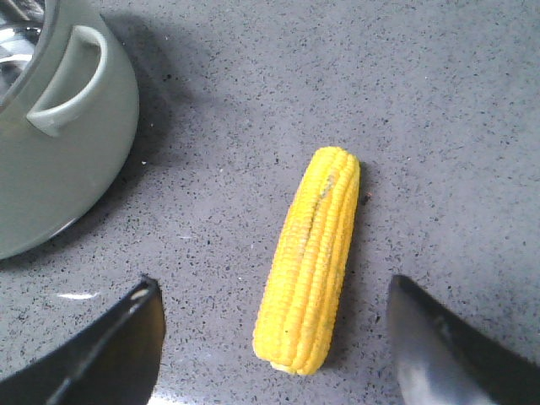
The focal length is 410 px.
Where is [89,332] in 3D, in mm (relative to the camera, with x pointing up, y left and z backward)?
(-29, 39, -88)

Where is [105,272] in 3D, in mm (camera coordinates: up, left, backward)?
(-63, 135, -334)

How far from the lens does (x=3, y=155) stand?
25.2 centimetres

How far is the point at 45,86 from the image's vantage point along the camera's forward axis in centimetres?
25.5

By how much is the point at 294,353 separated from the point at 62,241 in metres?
0.226

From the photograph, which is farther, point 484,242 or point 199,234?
point 199,234

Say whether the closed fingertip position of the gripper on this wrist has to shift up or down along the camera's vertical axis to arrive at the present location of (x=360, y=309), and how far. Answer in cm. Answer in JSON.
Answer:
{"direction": "down", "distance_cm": 4.9}

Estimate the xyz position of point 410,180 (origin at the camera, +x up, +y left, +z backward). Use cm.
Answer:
(1.1, -10.8, -32.5)

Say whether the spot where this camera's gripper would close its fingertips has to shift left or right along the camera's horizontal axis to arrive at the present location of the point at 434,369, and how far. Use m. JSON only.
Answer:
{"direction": "right", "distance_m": 0.033}

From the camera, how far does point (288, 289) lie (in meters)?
0.255

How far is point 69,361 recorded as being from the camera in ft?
0.251

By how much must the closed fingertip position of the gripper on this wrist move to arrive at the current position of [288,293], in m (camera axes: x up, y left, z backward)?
(-0.029, -0.008, -0.137)

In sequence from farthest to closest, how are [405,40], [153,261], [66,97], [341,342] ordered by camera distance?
[405,40]
[153,261]
[341,342]
[66,97]

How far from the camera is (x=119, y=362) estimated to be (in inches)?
3.50

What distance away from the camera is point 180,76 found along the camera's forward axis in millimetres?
408

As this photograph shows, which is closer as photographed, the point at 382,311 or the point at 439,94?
the point at 382,311

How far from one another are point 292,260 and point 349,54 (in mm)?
219

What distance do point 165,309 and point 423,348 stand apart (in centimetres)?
25.5

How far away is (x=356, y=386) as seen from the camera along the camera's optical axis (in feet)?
0.893

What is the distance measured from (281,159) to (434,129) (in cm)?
12.8

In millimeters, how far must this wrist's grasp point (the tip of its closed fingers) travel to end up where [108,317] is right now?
45

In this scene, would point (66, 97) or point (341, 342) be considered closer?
point (66, 97)

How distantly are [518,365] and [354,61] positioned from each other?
34.5 cm

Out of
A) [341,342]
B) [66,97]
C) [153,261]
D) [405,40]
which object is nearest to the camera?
[66,97]

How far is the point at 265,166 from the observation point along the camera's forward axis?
1.152 feet

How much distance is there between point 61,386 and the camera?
6.9 centimetres

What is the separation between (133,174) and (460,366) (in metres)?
0.338
